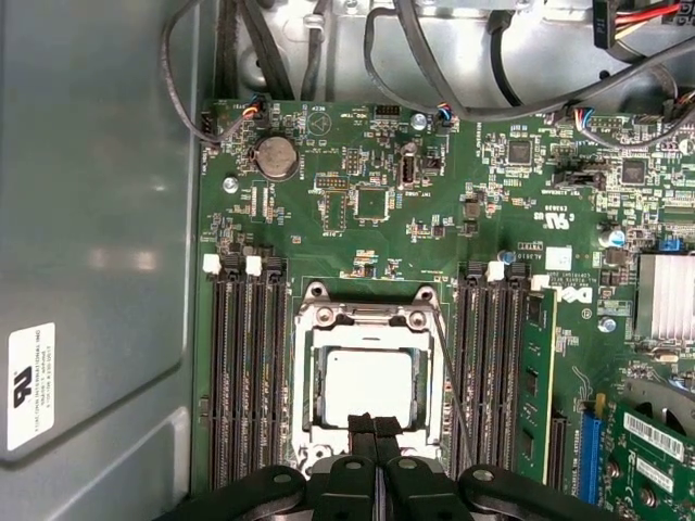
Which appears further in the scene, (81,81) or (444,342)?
(444,342)

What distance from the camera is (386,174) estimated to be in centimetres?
21.7

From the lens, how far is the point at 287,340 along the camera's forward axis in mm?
219

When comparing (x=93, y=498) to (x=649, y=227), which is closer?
(x=93, y=498)

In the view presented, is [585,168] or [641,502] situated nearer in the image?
[641,502]

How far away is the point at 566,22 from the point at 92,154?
0.24m

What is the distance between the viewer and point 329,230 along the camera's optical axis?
0.716ft

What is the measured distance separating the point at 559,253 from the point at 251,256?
0.15m

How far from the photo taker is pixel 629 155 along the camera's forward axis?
0.21m

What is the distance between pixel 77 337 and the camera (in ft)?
0.43

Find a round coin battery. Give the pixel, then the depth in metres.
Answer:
(275, 157), 0.212 metres

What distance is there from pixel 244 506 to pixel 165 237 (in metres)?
0.13

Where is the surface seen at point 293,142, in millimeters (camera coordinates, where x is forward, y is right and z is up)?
(216, -27, 62)

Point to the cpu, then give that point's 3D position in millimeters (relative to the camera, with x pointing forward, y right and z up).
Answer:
(369, 380), at (212, 11, -56)

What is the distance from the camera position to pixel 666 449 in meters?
0.16

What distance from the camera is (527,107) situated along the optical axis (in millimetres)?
209

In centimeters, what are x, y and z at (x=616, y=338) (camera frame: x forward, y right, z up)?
(21.7, 13.7, -3.7)

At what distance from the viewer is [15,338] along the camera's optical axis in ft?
0.35

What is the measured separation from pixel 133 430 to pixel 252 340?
0.07 m
